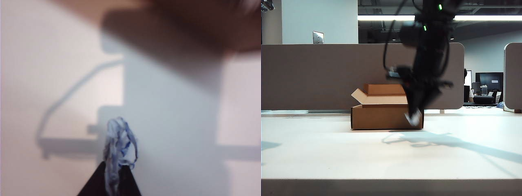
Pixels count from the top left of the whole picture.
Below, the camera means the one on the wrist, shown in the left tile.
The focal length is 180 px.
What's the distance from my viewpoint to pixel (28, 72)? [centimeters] 14.0 centimeters
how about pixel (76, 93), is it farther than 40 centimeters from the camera no
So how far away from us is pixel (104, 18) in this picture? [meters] 0.127 meters
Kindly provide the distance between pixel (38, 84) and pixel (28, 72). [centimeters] 1.1 centimeters
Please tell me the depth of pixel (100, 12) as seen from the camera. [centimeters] 12.6 centimeters
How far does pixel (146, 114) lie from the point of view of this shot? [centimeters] 14.2 centimeters
